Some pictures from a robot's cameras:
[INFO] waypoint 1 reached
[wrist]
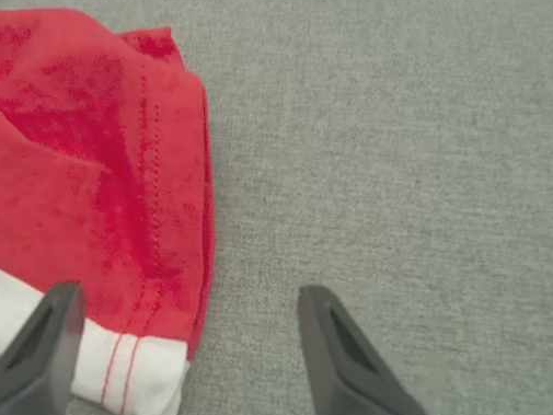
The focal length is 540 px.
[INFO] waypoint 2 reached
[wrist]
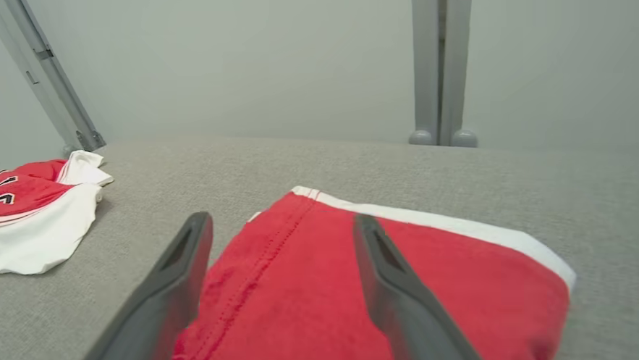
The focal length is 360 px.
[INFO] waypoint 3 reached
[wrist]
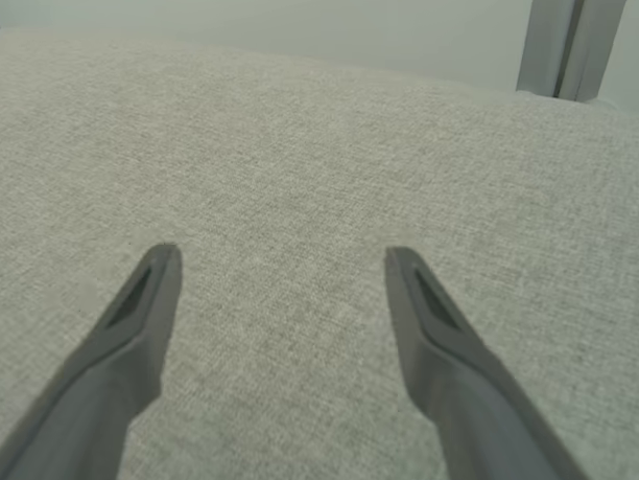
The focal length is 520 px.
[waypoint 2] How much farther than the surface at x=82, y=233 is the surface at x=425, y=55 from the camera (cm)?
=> 28.0
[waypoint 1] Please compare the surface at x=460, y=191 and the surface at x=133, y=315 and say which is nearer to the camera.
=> surface at x=133, y=315
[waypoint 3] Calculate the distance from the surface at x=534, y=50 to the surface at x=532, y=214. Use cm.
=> 41.8
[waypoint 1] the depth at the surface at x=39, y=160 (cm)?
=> 14.3
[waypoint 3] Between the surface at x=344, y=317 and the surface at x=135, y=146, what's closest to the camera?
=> surface at x=344, y=317
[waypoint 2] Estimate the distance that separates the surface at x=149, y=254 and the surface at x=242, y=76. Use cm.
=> 54.1
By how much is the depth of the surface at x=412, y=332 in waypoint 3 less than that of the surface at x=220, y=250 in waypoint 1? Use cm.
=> 6.4
